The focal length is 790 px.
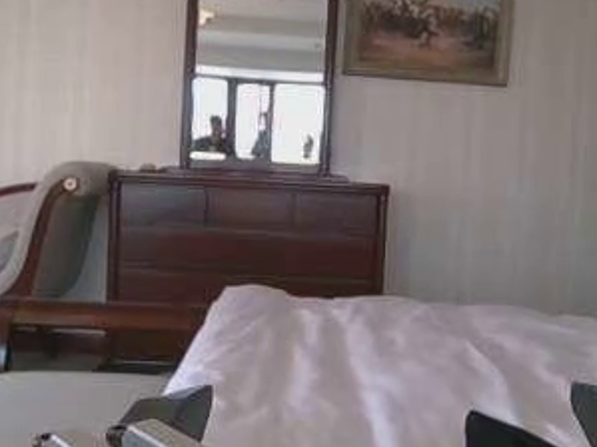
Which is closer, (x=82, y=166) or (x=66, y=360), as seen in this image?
(x=82, y=166)

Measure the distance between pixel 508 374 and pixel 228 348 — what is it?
422 mm

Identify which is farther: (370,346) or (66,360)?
(66,360)

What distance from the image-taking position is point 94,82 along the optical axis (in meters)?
3.666

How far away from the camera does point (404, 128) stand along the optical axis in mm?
3730

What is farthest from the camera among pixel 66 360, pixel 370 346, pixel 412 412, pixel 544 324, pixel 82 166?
pixel 66 360

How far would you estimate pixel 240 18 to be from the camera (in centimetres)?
363.3

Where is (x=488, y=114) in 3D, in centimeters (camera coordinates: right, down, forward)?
(91.5, -52.3, 373.5)

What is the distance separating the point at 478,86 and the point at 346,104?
64.1 cm

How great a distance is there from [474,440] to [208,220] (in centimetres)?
269.5

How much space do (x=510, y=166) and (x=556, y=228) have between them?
0.382m

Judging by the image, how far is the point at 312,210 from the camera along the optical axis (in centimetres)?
323.6

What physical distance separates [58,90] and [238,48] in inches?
33.08

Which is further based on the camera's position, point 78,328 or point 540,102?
point 540,102

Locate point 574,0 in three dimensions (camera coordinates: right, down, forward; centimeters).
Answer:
(133.2, -107.6, 370.9)

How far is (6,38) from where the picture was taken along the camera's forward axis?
363.9 centimetres

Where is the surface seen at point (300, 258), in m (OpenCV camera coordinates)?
(0.013, 0.144, 3.250)

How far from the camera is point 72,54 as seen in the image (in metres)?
3.655

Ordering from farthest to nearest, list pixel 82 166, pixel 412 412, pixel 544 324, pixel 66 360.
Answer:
pixel 66 360 > pixel 82 166 > pixel 544 324 > pixel 412 412

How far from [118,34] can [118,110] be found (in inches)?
13.61

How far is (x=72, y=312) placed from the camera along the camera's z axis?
1796 millimetres

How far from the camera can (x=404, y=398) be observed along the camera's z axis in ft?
3.328

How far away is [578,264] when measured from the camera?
3.790 m
